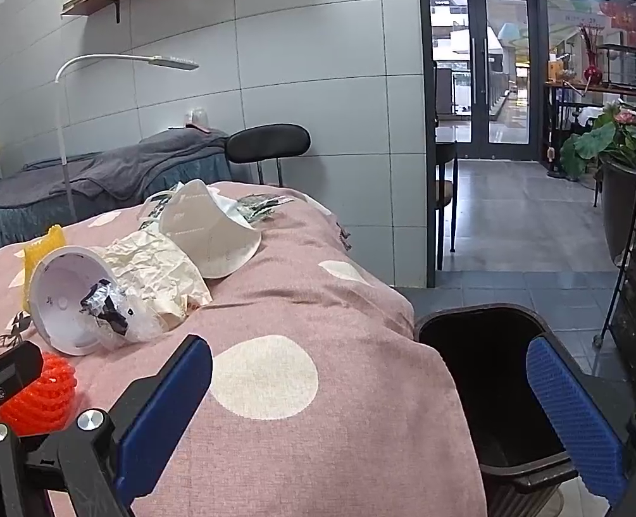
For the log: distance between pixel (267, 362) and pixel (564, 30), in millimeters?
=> Best guess: 4683 mm.
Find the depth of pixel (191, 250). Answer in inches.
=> Estimated at 16.2 in.
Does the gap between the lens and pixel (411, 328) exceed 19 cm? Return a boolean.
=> true
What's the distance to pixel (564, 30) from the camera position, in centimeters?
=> I'd say 310.1 cm.
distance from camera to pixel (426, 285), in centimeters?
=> Pixel (426, 285) sits about 159.2 cm away.
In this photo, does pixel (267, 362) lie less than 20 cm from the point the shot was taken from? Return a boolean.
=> false
